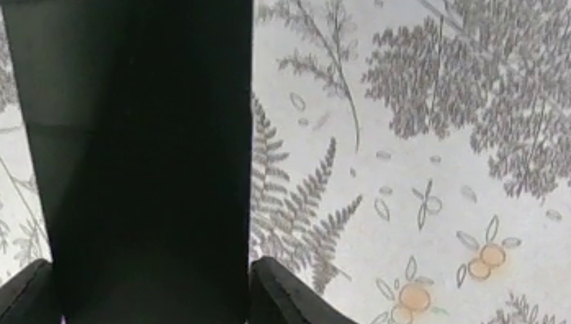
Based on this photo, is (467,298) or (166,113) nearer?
(166,113)

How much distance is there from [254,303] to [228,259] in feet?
0.036

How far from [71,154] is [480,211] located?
0.229 metres

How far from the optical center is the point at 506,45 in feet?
1.002

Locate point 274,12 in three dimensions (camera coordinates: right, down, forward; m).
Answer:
(-0.007, -0.066, 0.320)

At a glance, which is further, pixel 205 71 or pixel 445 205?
pixel 445 205

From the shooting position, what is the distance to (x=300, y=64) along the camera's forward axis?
0.321m

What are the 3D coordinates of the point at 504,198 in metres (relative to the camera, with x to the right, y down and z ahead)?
(0.088, 0.016, 0.310)

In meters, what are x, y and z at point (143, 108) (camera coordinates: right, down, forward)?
(-0.023, -0.009, 0.113)

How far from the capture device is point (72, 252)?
128 mm

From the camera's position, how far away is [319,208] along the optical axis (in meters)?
0.324

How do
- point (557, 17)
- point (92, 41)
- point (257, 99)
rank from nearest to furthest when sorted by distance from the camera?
point (92, 41) < point (557, 17) < point (257, 99)

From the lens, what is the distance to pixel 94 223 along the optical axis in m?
0.124

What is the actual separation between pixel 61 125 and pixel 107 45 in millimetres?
17

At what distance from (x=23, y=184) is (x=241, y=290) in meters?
0.246

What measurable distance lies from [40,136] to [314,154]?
21.5 centimetres

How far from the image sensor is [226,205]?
12.6 cm

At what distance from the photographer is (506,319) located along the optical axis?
1.032ft

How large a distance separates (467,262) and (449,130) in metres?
0.056

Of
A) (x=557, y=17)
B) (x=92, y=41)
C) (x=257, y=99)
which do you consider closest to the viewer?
(x=92, y=41)

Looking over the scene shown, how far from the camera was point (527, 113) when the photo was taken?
1.005 feet

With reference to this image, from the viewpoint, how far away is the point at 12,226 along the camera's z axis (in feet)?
1.161

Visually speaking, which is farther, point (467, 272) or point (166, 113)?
point (467, 272)
